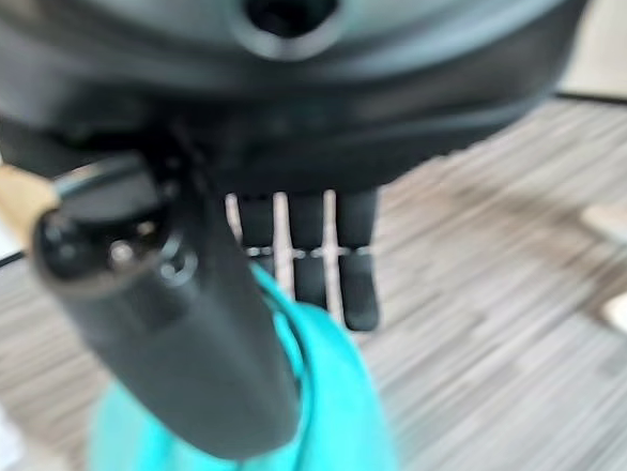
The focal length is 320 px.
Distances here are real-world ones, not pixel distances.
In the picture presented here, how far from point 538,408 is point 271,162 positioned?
77.5cm

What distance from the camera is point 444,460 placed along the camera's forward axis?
1.904 ft

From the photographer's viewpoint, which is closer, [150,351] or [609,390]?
[150,351]

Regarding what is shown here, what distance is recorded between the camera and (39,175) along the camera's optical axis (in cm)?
6.2

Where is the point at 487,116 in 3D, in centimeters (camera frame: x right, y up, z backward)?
(3.4, 2.3, -6.6)

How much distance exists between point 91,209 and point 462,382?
78.0 centimetres

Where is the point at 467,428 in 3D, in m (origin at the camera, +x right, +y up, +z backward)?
(0.291, -0.368, -0.613)

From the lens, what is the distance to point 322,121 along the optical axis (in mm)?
62

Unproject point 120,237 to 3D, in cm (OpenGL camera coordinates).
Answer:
(-3.9, 0.0, -6.4)

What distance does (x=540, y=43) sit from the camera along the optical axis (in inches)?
2.36

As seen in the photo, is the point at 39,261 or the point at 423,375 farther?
the point at 423,375

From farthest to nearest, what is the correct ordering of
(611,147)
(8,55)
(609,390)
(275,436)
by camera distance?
(611,147) > (609,390) > (275,436) > (8,55)

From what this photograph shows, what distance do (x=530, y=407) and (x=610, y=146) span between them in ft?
3.387

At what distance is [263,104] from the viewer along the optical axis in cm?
6.0

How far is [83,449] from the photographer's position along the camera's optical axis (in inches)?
28.80

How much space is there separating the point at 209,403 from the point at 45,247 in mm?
48

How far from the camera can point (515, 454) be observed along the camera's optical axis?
563 millimetres

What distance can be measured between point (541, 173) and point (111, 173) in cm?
136.1

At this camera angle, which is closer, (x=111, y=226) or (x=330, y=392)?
(x=111, y=226)

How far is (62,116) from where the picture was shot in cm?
5.9

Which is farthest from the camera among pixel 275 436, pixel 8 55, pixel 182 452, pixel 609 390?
pixel 609 390

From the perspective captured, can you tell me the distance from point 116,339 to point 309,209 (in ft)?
0.294

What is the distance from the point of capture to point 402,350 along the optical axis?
76.6 cm
